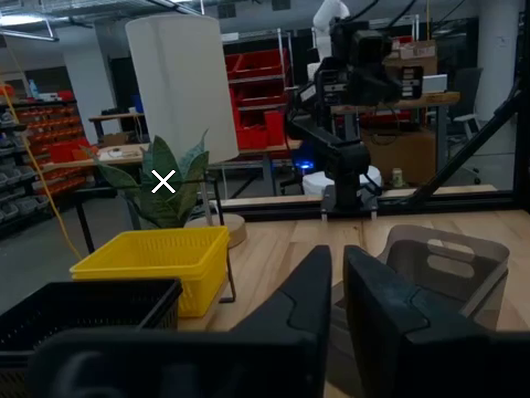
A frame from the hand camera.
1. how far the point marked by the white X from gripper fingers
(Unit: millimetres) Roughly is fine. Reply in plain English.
431 millimeters.
